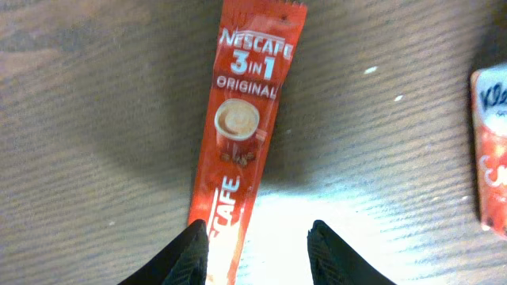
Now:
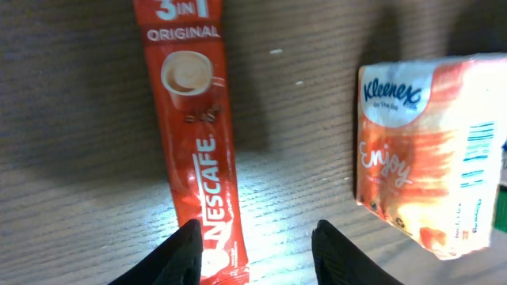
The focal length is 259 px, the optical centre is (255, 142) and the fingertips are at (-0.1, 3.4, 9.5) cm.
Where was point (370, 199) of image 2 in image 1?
[502, 222]
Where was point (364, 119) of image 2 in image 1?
[483, 130]
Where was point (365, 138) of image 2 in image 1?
[488, 151]
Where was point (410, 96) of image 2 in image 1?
out of view
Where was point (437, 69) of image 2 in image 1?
out of view
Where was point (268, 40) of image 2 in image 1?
[362, 60]
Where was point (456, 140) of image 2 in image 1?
out of view
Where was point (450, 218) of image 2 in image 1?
out of view
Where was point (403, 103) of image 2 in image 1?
out of view
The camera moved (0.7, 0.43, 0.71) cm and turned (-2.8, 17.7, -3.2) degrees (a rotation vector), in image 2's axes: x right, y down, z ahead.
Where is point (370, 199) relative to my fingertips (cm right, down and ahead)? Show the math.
Same point in image 1: (502, 222)
Lens distortion: small
Without the rotation = (502, 222) rotated by (2.8, -17.7, 3.2) degrees = (376, 203)
Shift in x = 376 − 370 = 6 px, too small to triangulate
Depth ≈ 12.2 cm
Right of the camera = (x − centre x) × depth ÷ focal length = (370 − 255) × 12.2 ÷ 259 = 5.4 cm
Down from the camera = (y − centre y) × depth ÷ focal length = (199 − 142) × 12.2 ÷ 259 = 2.7 cm
From the fingertips = (right, down, depth) − fingertips = (5.4, 2.7, 12.2) − (-0.1, 3.4, 9.5) = (5.5, -0.7, 2.7) cm
Would closing now pinch that exact spot? no
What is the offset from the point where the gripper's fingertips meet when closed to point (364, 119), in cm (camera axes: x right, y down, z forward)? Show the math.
Same point in image 1: (483, 130)
Lens distortion: small
Without the rotation = (483, 130) rotated by (2.8, -17.7, 3.2) degrees = (369, 129)
Shift in y = 129 − 119 = 10 px
Pixels from centre = 129 − 142 = -13 px
Depth = (focal length × move down − pixels from centre × move ahead) ÷ shift = (259 × 0.43 − (-13) × 0.71) ÷ 10 = (111.37 − (-9.23)) ÷ 10 = 120.6 ÷ 10 = 12.1 cm
Right of the camera = (x − centre x) × depth ÷ focal length = (364 − 255) × 12.1 ÷ 259 = 5.1 cm
Down from the camera = (y − centre y) × depth ÷ focal length = (119 − 142) × 12.1 ÷ 259 = -1.1 cm
From the fingertips = (right, down, depth) − fingertips = (5.1, -1.1, 12.1) − (-0.1, 3.4, 9.5) = (5.2, -4.5, 2.6) cm
Would closing now pinch that exact spot? no
